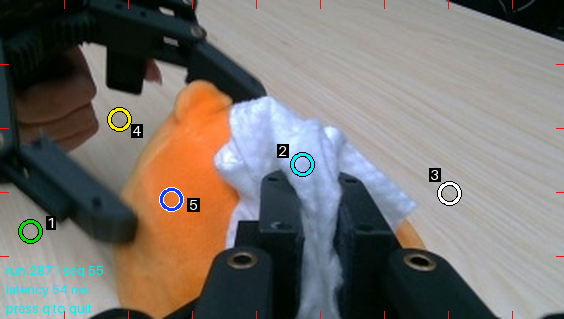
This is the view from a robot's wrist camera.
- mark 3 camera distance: 26.3cm
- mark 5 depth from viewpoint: 10.8cm
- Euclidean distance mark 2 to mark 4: 26.4cm
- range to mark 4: 31.6cm
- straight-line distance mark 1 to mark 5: 18.0cm
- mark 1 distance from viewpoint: 23.0cm
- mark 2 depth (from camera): 9.7cm
